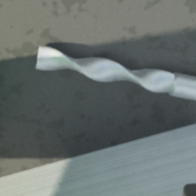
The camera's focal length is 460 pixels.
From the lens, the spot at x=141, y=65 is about 0.246 meters away.
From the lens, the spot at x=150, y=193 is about 0.220 meters away.
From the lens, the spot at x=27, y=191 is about 0.248 meters away.
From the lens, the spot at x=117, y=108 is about 0.255 meters away.
